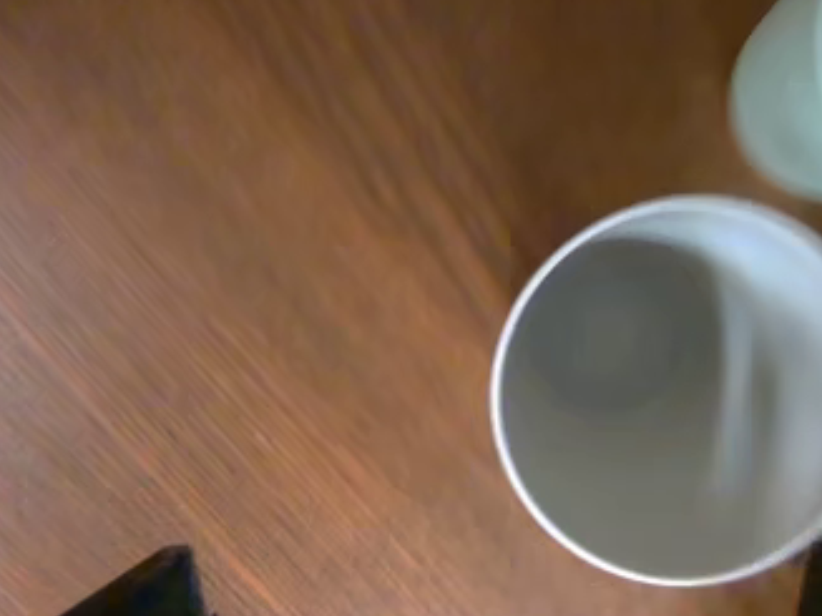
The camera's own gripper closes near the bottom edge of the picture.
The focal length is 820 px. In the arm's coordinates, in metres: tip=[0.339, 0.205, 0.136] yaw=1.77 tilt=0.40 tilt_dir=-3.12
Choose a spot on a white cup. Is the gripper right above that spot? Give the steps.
White cup: at (692, 388)
Spot straight below the gripper: (471, 382)
Offset right in the picture ≈ 0.066 m
Offset up in the picture ≈ -0.002 m
Picture right, in the arm's axes = (cos(yaw), sin(yaw)) = (cos(1.77), sin(1.77)) = (-0.198, 0.980)
Picture up, in the arm's axes = (-sin(yaw), cos(yaw)) = (-0.980, -0.198)
Move = offset right × picture right + offset up × picture up = 0.066 × (-0.198, 0.980) + (-0.002) × (-0.980, -0.198) = (-0.011, 0.065) m
Target = tip + move = (0.339, 0.205) + (-0.011, 0.065) = (0.328, 0.270) m
Length of the move = √((-0.011)² + 0.065²) = 0.066 m
Lined up (within 0.02 m)? 0.066 ≥ 0.02, so no
